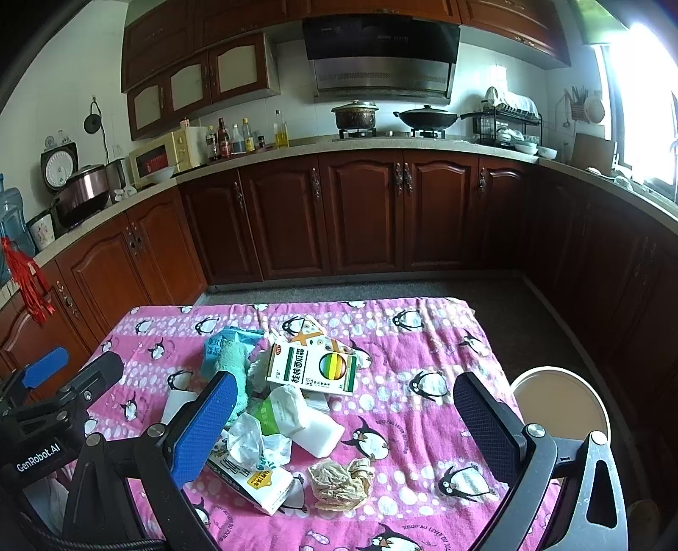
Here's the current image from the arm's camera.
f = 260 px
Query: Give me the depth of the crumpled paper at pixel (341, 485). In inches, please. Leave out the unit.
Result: 7.7
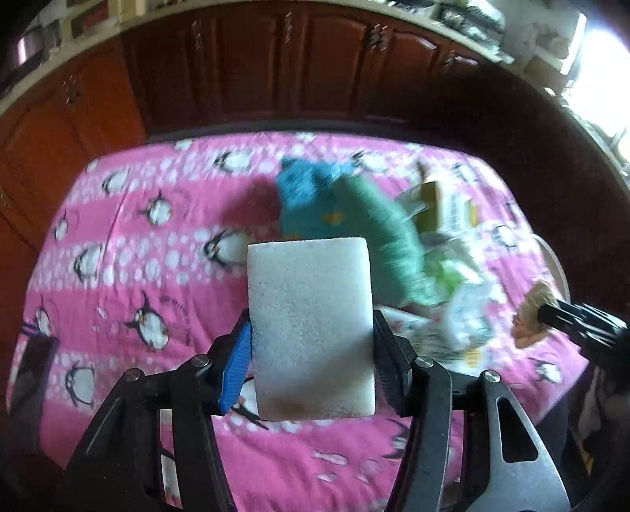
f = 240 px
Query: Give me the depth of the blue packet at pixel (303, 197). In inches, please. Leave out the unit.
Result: 9.2
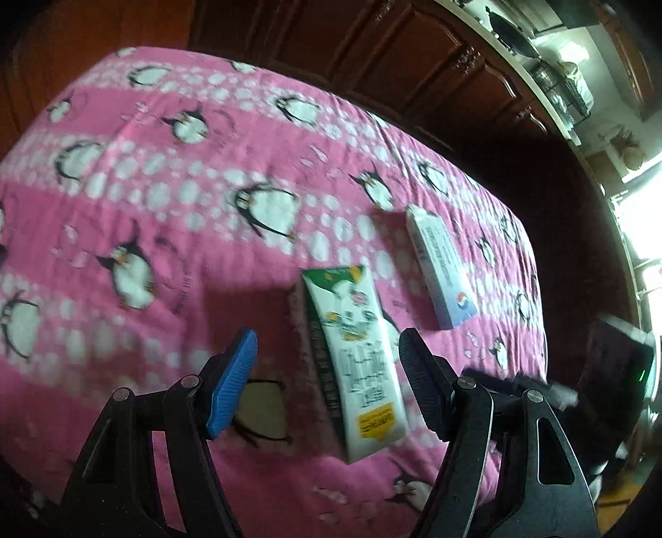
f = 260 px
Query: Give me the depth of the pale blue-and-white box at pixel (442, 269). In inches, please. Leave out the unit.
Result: 8.8
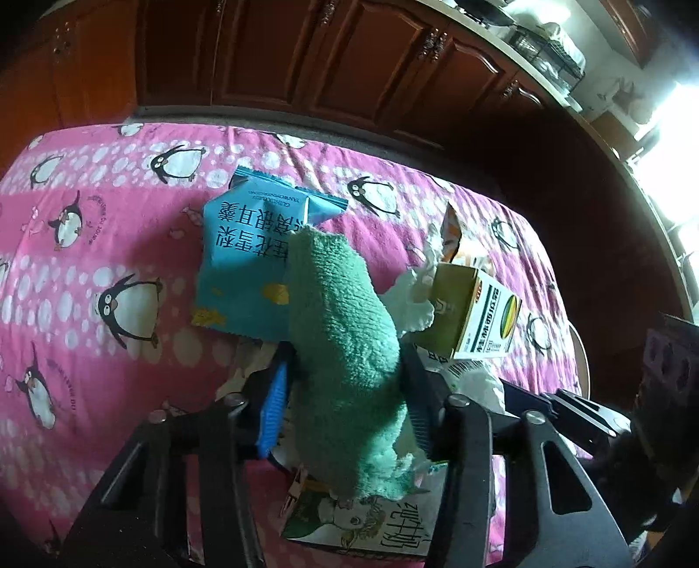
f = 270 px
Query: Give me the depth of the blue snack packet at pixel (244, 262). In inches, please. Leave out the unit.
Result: 5.7
